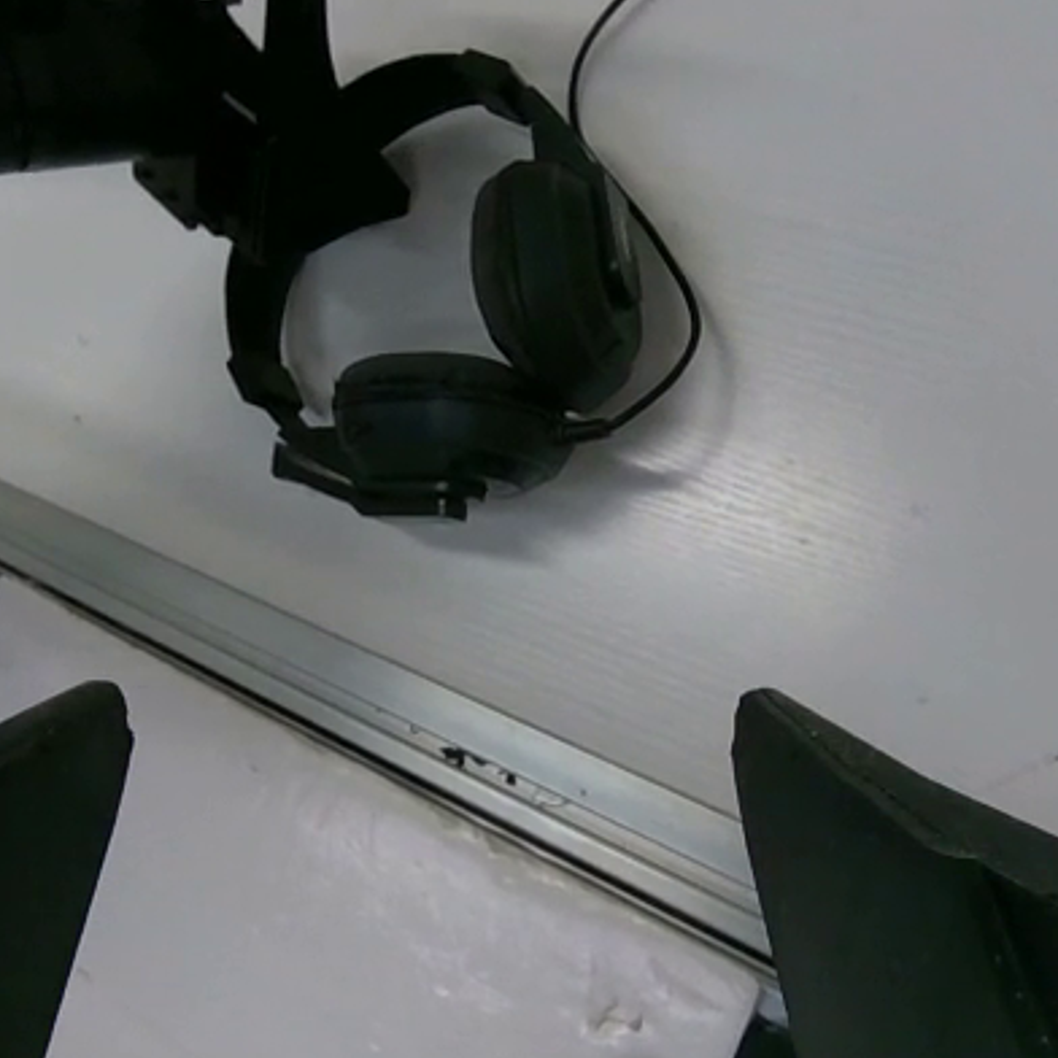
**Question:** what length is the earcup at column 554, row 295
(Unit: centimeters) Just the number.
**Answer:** 8.6

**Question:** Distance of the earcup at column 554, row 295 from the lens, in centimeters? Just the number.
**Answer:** 33.7

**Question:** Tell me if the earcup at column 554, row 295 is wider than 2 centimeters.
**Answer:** Yes

